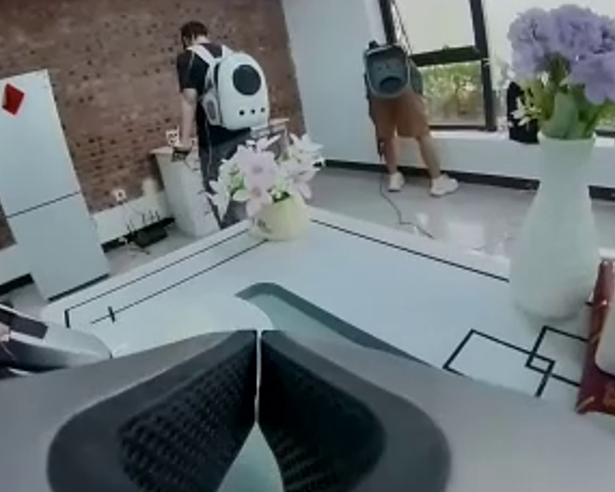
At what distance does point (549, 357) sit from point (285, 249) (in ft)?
1.421

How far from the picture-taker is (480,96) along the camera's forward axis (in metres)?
2.519

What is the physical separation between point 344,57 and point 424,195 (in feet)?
5.341

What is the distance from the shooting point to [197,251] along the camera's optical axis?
65.1cm

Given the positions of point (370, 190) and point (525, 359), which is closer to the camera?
point (525, 359)

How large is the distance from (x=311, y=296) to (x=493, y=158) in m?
2.593

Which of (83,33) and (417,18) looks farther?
(417,18)

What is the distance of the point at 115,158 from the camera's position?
2499 mm

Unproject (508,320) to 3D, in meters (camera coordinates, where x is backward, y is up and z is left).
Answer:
(-0.366, -0.094, -0.235)

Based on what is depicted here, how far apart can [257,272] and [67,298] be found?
0.372 m

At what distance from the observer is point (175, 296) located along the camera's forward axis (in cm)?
51.8

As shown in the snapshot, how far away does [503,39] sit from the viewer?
2109 mm

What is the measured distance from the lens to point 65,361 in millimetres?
196

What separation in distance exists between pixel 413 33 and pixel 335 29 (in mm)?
796

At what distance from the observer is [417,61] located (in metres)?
2.737

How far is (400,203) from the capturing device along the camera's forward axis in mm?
2664

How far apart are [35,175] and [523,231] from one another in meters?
2.394

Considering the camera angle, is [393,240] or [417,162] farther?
[417,162]

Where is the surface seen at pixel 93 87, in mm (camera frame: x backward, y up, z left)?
(-2177, 1292, 1811)

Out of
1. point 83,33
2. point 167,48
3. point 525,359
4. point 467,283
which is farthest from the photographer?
point 167,48

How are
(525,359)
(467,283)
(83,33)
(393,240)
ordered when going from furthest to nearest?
(83,33) → (393,240) → (467,283) → (525,359)

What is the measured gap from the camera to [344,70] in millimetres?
3045

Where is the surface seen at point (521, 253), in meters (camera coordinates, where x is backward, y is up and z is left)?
(-0.348, -0.016, -0.243)
